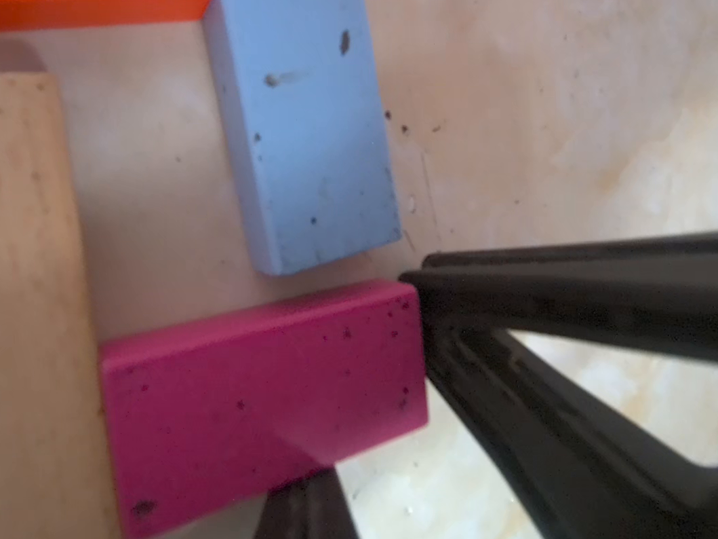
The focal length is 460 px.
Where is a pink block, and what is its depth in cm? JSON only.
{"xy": [247, 398], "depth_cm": 7.8}
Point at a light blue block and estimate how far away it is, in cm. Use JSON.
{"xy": [287, 33], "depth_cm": 8.1}
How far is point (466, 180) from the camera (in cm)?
11.8
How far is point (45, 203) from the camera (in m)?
0.07
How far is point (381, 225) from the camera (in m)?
0.09
